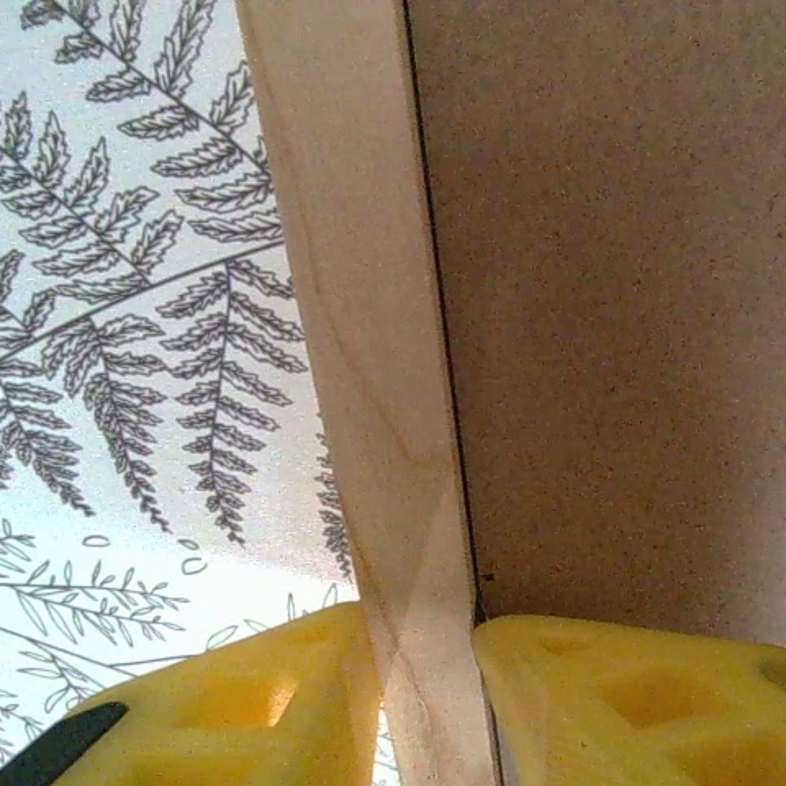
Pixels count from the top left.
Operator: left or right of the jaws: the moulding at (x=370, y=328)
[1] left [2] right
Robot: [1] left
